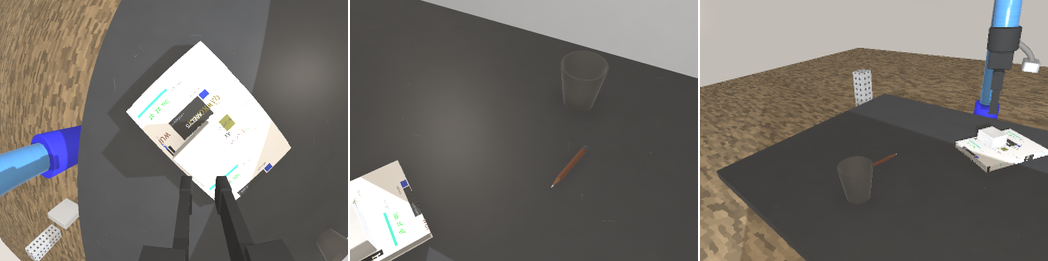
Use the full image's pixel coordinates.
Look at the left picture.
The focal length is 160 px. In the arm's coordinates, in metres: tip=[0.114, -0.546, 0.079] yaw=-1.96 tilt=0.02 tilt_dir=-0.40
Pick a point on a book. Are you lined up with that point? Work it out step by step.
Book: pixel (216, 103)
Where the gripper would land: (200, 164)
Offset right in the picture ≈ 0.020 m
Offset up in the picture ≈ 0.071 m
Picture right, in the arm's axes = (cos(yaw), sin(yaw)) = (cos(-1.96), sin(-1.96)) = (-0.379, -0.925)
Picture up, in the arm's axes = (-sin(yaw), cos(yaw)) = (0.925, -0.379)
Move = offset right × picture right + offset up × picture up = 0.020 × (-0.379, -0.925) + 0.071 × (0.925, -0.379) = (0.058, -0.045) m
New position = tip + move = (0.114, -0.546) + (0.058, -0.045) = (0.172, -0.591) m
Length of the move = √(0.058² + (-0.045)²) = 0.073 m
Lined up (within 0.02 m)? 0.073 ≥ 0.02, so no
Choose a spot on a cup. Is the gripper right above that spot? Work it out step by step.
Cup: pixel (330, 242)
Where the gripper would land: (200, 164)
Offset right in the picture ≈ 0.323 m
Offset up in the picture ≈ -0.233 m
Picture right, in the arm's axes = (cos(yaw), sin(yaw)) = (cos(-1.96), sin(-1.96)) = (-0.379, -0.925)
Picture up, in the arm's axes = (-sin(yaw), cos(yaw)) = (0.925, -0.379)
Move = offset right × picture right + offset up × picture up = 0.323 × (-0.379, -0.925) + (-0.233) × (0.925, -0.379) = (-0.338, -0.210) m
New position = tip + move = (0.114, -0.546) + (-0.338, -0.210) = (-0.224, -0.756) m
Length of the move = √((-0.338)² + (-0.210)²) = 0.398 m
Lined up (within 0.02 m)? 0.398 ≥ 0.02, so no
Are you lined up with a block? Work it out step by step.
Block: pixel (205, 154)
Where the gripper would land: (200, 164)
Offset right in the picture ≈ 0.005 m
Offset up in the picture ≈ 0.012 m
Picture right, in the arm's axes = (cos(yaw), sin(yaw)) = (cos(-1.96), sin(-1.96)) = (-0.379, -0.925)
Picture up, in the arm's axes = (-sin(yaw), cos(yaw)) = (0.925, -0.379)
Move = offset right × picture right + offset up × picture up = 0.005 × (-0.379, -0.925) + 0.012 × (0.925, -0.379) = (0.009, -0.009) m
New position = tip + move = (0.114, -0.546) + (0.009, -0.009) = (0.123, -0.555) m
Length of the move = √(0.009² + (-0.009)²) = 0.013 m
Lined up (within 0.02 m)? 0.013 < 0.02, so yes
